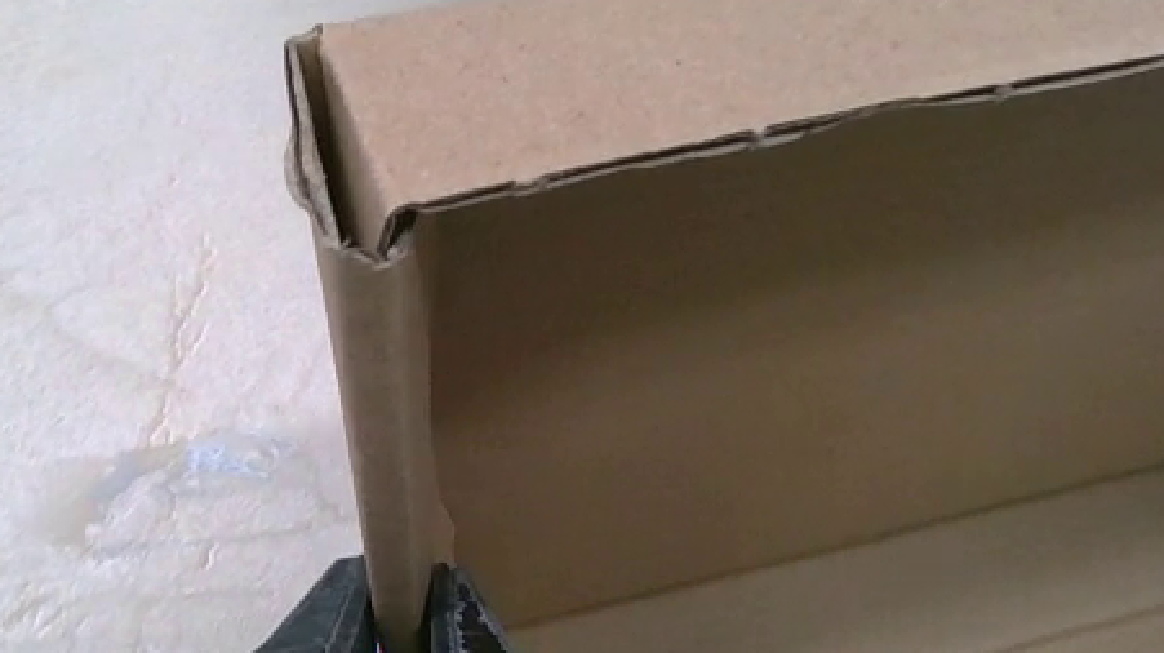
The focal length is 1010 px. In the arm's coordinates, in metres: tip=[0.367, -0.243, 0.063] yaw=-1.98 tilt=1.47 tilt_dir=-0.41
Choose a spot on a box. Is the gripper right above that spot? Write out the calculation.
Box: at (798, 300)
Where the gripper would land: (407, 589)
Error right in the image ≈ 0.057 m
Error up in the image ≈ 0.031 m
Image right, in the arm's axes = (cos(yaw), sin(yaw)) = (cos(-1.98), sin(-1.98)) = (-0.398, -0.917)
Image up, in the arm's axes = (-sin(yaw), cos(yaw)) = (0.917, -0.398)
Move = error right × image right + error up × image up = 0.057 × (-0.398, -0.917) + 0.031 × (0.917, -0.398) = (0.006, -0.065) m
Goal = tip + move = (0.367, -0.243) + (0.006, -0.065) = (0.373, -0.308) m
Distance to move = √(0.006² + (-0.065)²) = 0.065 m
Lined up (within 0.02 m)? 0.065 ≥ 0.02, so no
